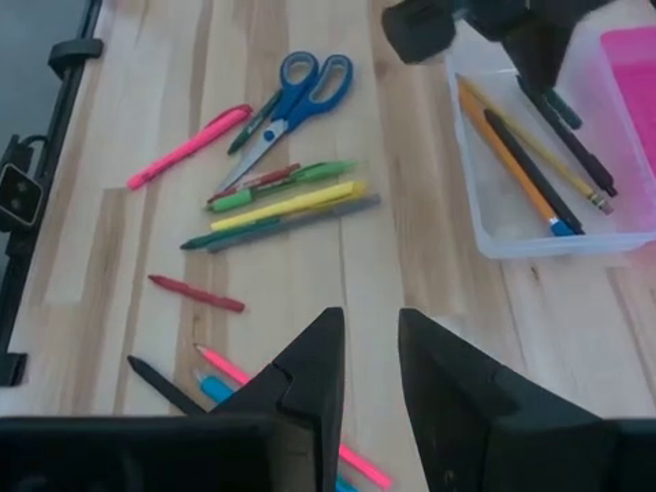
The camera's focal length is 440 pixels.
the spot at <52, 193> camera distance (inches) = 17
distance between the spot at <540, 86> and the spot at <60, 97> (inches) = 19
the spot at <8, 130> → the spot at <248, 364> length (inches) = 74
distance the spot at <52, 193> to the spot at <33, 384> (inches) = 7
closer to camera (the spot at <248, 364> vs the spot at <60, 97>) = spot at <248, 364>
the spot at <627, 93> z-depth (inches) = 16
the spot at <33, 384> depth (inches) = 13
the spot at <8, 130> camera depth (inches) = 67
